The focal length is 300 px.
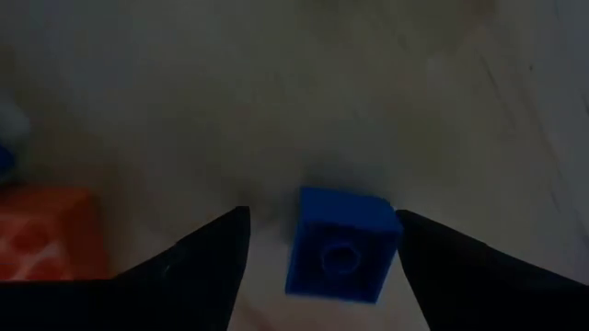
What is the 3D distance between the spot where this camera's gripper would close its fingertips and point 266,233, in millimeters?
26

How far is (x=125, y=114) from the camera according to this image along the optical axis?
9.9cm

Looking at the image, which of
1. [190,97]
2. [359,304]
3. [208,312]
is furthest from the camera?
[359,304]

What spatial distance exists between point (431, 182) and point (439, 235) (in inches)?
1.26

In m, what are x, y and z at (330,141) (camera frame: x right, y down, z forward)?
(0.011, -0.009, 0.102)

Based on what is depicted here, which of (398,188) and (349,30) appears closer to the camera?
(349,30)

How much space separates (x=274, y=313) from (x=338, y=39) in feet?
0.39

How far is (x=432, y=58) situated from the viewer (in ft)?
0.30

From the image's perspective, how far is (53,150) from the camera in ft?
0.34

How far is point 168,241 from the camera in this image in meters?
0.12

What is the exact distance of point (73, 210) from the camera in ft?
0.33

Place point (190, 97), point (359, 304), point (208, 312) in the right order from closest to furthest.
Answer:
point (208, 312), point (190, 97), point (359, 304)

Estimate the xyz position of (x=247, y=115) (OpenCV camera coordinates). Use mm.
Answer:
(-17, -17, 99)

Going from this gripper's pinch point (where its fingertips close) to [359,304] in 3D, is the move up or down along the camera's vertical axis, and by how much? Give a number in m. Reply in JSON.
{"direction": "down", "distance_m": 0.043}

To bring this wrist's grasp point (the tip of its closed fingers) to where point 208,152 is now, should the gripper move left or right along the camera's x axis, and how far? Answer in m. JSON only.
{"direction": "left", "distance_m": 0.042}

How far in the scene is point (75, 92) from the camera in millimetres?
96

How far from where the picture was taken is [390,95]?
0.10m

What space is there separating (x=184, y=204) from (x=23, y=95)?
0.06 metres

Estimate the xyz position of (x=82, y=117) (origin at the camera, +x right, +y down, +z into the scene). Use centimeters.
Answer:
(-7.2, -1.7, 9.9)

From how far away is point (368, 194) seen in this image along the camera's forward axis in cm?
11.0

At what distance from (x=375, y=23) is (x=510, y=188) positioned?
0.257 ft

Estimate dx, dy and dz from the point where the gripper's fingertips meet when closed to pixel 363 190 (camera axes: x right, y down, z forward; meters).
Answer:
(0.014, -0.010, 0.001)

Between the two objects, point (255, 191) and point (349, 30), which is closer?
point (349, 30)

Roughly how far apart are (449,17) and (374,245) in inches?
2.84

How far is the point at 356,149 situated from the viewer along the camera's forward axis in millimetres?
104

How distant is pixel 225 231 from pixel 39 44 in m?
0.08
